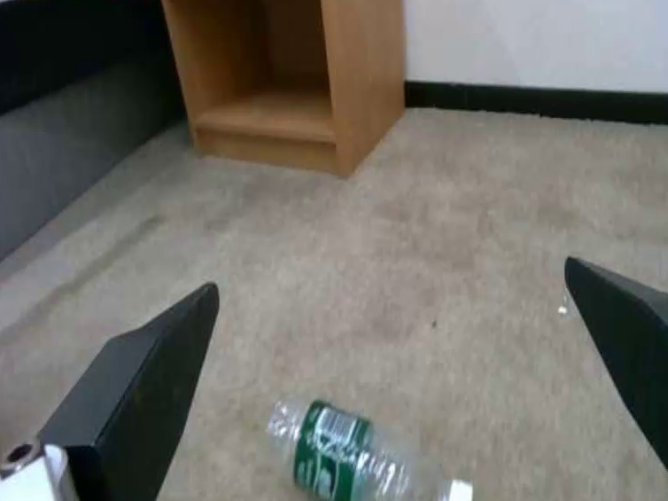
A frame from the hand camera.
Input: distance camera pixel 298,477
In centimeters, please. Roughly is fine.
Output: 38
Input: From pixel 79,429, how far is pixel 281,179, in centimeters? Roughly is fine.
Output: 81
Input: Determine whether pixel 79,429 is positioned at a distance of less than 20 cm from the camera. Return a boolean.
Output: true
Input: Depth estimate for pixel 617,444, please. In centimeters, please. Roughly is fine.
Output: 39
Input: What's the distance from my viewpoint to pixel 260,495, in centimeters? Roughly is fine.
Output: 42
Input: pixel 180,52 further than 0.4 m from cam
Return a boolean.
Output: true
